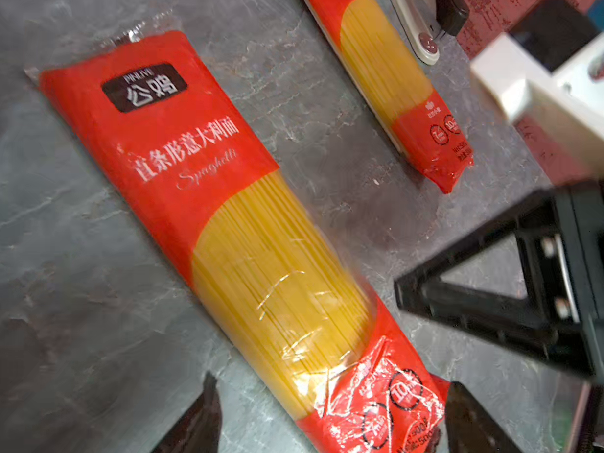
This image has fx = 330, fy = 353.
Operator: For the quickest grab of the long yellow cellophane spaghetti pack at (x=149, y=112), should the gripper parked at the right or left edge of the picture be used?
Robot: left
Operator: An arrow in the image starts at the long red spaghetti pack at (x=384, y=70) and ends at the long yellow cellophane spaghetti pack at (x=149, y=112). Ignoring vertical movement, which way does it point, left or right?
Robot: left
